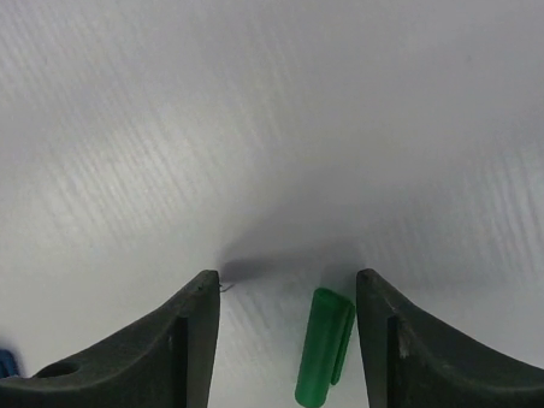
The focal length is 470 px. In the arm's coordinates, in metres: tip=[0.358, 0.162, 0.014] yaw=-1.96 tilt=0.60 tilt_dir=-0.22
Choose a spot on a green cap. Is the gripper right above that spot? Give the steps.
Green cap: pixel (332, 313)
Going straight down, the gripper lands at: (287, 278)
Error right in the image: about 0.015 m
Error up in the image: about -0.010 m
Image right, in the arm's axes = (cos(yaw), sin(yaw)) = (cos(-1.96), sin(-1.96)) = (-0.379, -0.925)
Image up, in the arm's axes = (-sin(yaw), cos(yaw)) = (0.925, -0.379)
Move = error right * image right + error up * image up = 0.015 * (-0.379, -0.925) + (-0.010) * (0.925, -0.379) = (-0.015, -0.010) m
Target = tip + move = (0.358, 0.162) + (-0.015, -0.010) = (0.343, 0.152) m
Distance to move = sqrt((-0.015)^2 + (-0.010)^2) = 0.018 m
Lined up (within 0.02 m)? 0.018 < 0.02, so yes
